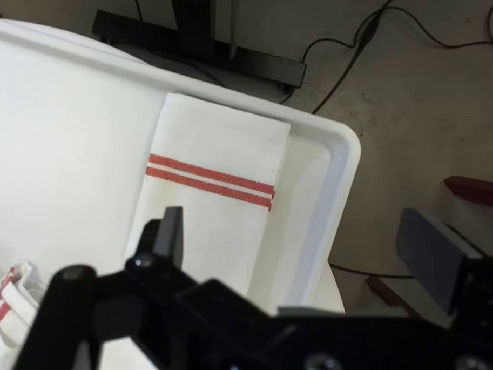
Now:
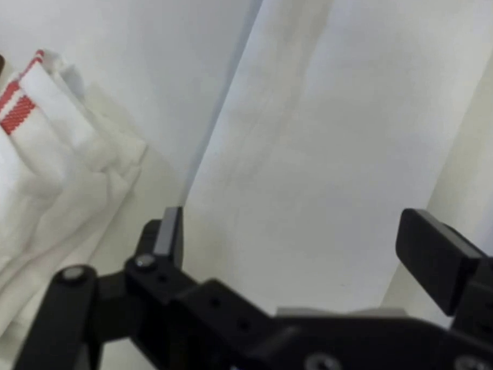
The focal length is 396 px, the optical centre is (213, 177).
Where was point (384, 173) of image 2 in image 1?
hidden
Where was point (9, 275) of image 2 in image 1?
out of view
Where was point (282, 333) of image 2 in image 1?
on the gripper
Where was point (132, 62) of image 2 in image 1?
[66, 257]
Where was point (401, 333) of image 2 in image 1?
on the gripper
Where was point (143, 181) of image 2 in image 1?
hidden
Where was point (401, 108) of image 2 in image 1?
[218, 270]
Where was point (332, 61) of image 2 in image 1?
hidden
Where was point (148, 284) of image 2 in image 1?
on the gripper
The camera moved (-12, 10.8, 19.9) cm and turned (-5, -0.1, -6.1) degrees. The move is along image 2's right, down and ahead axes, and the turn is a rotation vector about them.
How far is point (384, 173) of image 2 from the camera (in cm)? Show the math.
Match in image 1: hidden, so can't triangulate
Depth by eye ≈ 25.4 cm
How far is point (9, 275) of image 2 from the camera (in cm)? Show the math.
Match in image 1: out of view, so can't triangulate
Depth by eye ≈ 22.7 cm
